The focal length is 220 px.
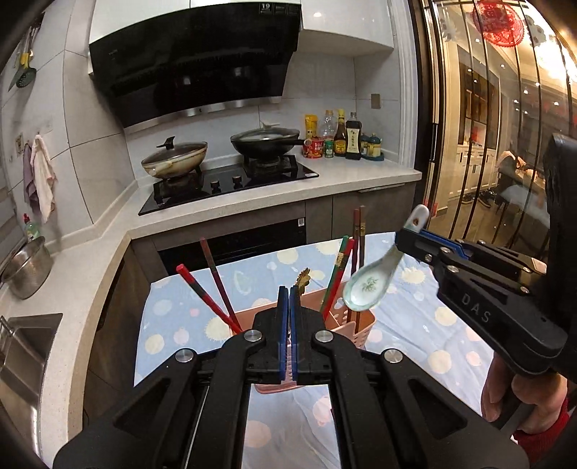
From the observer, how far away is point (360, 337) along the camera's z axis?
27.5cm

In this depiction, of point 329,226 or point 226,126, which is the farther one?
point 226,126

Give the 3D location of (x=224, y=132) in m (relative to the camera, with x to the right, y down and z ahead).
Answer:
(-0.364, -0.571, 1.117)

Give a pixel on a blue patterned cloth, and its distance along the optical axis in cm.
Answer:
(415, 325), 35.8 cm

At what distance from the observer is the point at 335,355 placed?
0.225ft

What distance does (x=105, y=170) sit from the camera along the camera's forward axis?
0.699 meters

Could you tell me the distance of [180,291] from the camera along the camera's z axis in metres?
0.469

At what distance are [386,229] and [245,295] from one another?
882 millimetres

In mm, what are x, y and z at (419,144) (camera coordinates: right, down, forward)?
(659, -455, 919)

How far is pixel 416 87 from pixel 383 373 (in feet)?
3.979

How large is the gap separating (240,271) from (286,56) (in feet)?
3.158

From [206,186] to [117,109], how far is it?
2.216 ft

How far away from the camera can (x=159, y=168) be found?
75.6cm

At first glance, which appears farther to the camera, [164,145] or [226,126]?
[226,126]

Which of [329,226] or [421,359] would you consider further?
[329,226]

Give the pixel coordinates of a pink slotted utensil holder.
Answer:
(348, 319)

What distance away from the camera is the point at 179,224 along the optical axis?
702 millimetres

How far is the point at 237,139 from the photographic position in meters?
0.904

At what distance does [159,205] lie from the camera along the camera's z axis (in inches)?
30.40
